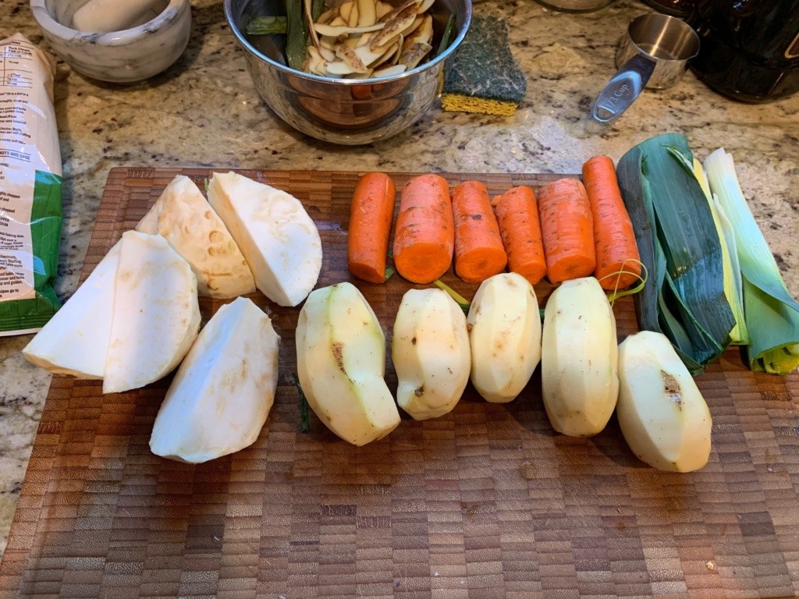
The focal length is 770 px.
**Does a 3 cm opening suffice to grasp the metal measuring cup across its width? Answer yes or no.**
No.

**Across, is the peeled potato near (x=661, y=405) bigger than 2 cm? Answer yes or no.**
Yes.

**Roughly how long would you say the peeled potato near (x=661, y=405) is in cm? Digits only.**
8

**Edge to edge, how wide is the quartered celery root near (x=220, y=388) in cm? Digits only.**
6

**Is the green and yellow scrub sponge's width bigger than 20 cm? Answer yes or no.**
No.

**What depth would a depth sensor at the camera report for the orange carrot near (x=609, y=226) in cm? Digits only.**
51

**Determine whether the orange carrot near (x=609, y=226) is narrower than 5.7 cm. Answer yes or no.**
Yes.

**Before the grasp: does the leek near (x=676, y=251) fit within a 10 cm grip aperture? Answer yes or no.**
Yes.

